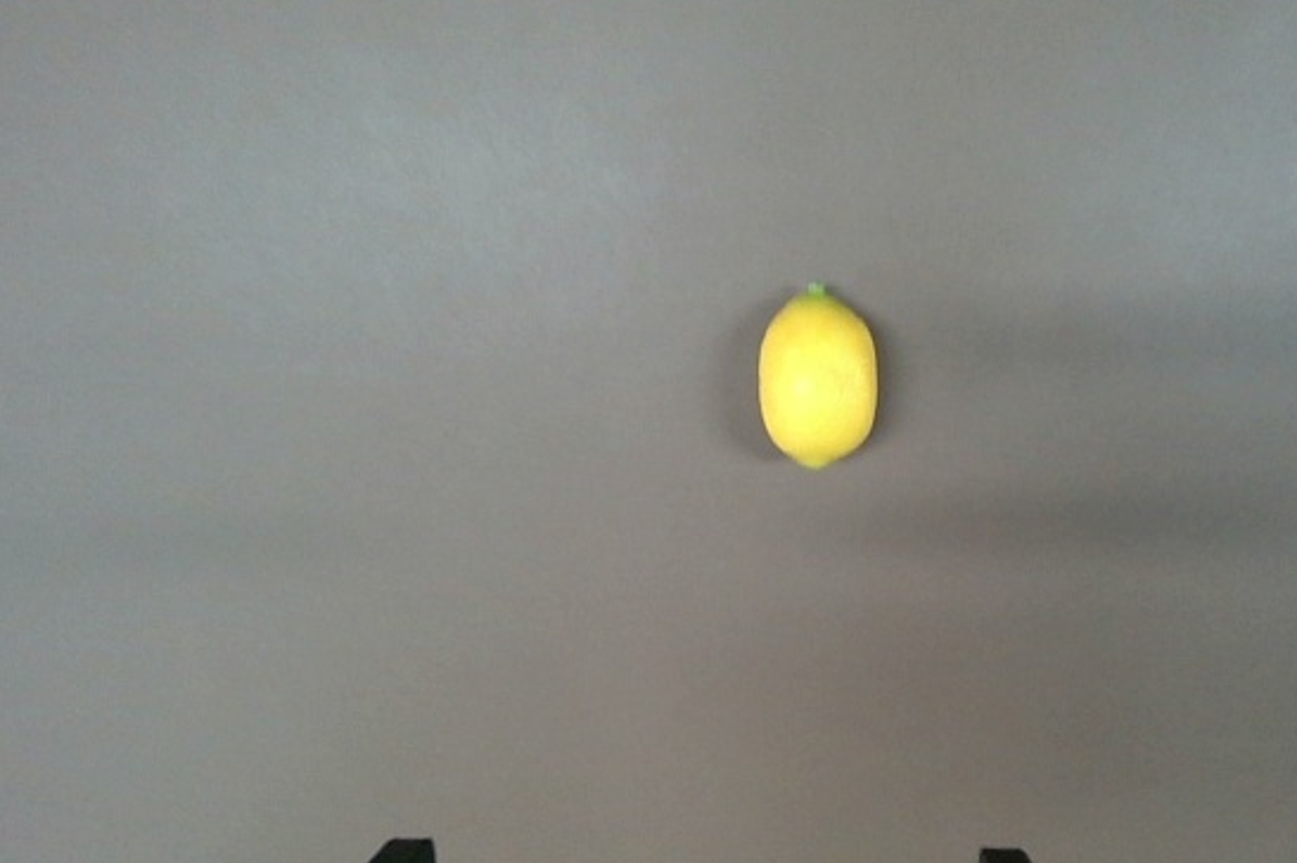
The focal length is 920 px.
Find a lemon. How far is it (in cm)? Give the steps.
Location: (819, 392)
Edge pixels: (818, 285), (818, 468)
Size in pixels = 468 - 285 = 183 px
Actual size ≈ 9.2 cm
Distance = focal length · actual size / size in pixels = 920 · 9.2 / 183 = 46.3 cm
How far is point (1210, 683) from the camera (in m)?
0.561
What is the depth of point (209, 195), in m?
0.484
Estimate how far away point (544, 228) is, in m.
0.487
